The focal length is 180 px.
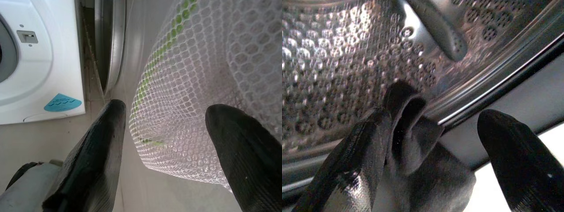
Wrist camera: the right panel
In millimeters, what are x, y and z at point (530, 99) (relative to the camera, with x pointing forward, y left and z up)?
(203, -119, 8)

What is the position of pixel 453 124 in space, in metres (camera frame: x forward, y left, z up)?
(0.230, -0.036, -0.023)

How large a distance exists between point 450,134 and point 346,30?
0.27 metres

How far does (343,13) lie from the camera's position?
1.104 feet

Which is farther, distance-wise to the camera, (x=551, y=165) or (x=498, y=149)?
(x=498, y=149)

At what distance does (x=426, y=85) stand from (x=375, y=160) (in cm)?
25.4

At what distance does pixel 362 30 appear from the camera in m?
0.34

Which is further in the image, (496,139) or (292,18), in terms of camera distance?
(292,18)

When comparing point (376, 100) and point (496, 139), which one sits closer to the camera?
point (496, 139)

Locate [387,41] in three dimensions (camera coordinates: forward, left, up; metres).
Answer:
(0.351, 0.072, 0.126)

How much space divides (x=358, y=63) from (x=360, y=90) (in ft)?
0.17

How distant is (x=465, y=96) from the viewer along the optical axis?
0.24m

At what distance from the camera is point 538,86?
203mm

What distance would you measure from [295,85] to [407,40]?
0.20 metres

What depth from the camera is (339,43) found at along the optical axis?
32.0cm

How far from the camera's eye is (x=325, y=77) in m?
0.29

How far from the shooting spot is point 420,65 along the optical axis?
0.33 meters

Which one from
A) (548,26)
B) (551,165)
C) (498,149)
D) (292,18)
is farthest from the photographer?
(292,18)

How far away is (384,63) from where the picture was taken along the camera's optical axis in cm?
33.7

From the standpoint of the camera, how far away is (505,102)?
216mm

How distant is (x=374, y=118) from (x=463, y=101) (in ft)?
0.57

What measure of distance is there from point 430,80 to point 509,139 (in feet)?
0.84

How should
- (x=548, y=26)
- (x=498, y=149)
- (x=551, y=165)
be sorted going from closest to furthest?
(x=551, y=165)
(x=498, y=149)
(x=548, y=26)
